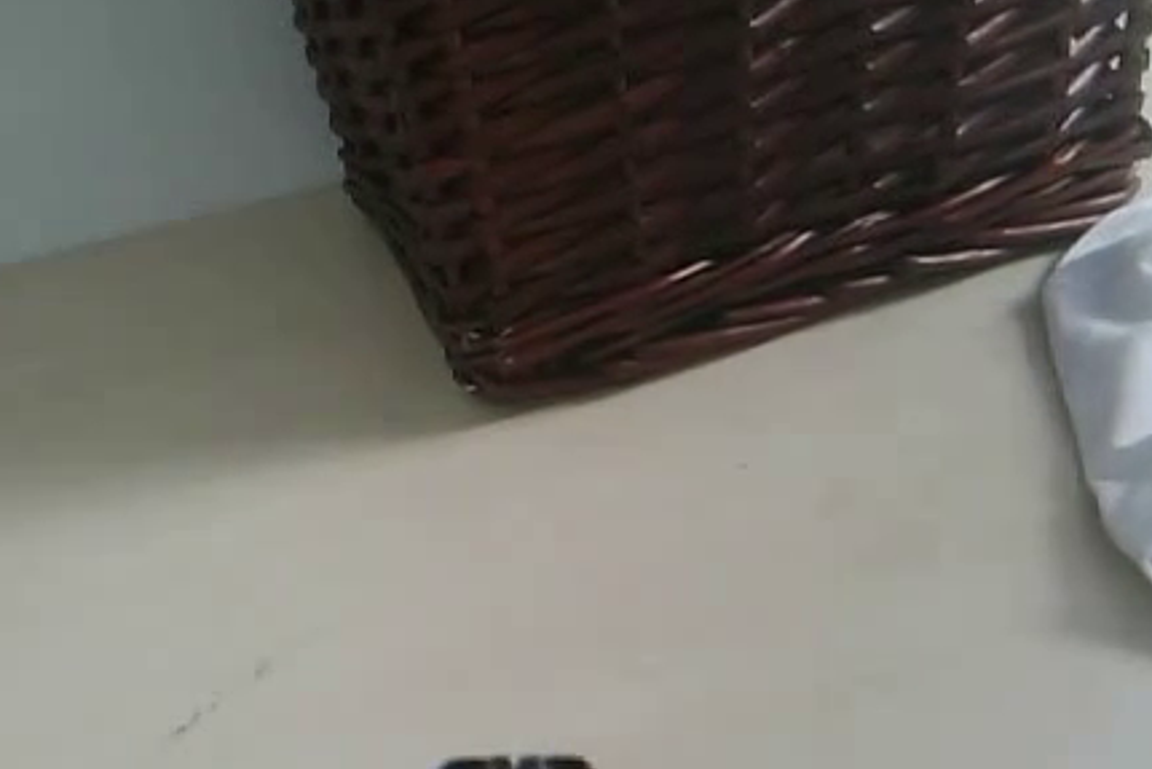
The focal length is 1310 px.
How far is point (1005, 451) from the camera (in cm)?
41.1
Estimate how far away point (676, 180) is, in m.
0.432
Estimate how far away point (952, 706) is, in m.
0.334
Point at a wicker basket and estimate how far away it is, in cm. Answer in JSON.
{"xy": [646, 146], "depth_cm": 42.1}
